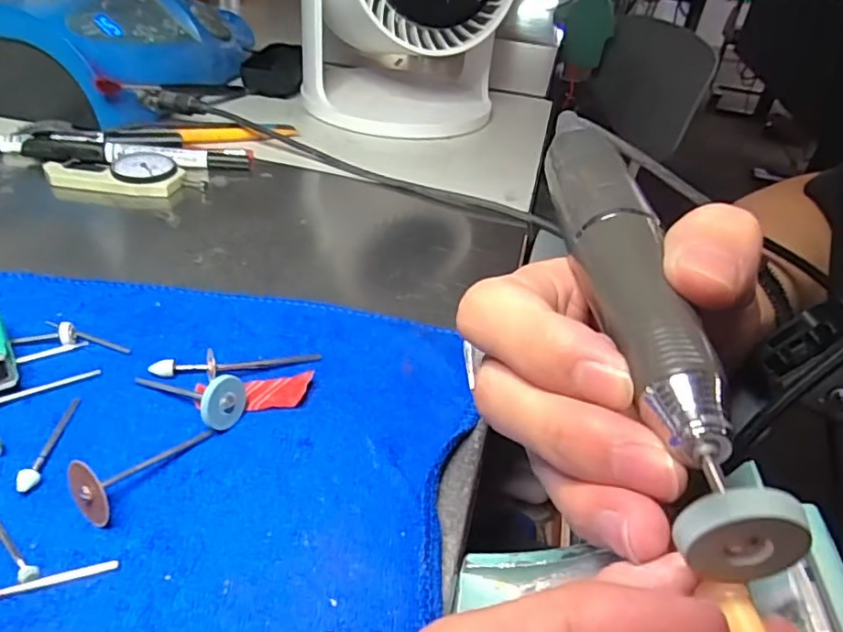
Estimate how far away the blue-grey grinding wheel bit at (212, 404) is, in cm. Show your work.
Opposite edges: (136, 383), (239, 378)
Physical size: about 3.8 cm
Apparent size = sqrt((239 - 136)^2 + (383 - 378)^2) = 103 px
Focal length: about 590 px
Distance = focal length * physical size / apparent size = 590 * 3.8 / 103 = 21.8 cm
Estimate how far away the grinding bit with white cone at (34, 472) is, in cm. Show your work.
Opposite edges: (80, 401), (15, 487)
Physical size: about 3.7 cm
Apparent size = sqrt((80 - 15)^2 + (487 - 401)^2) = 108 px
Distance = focal length * physical size / apparent size = 590 * 3.7 / 108 = 20.2 cm
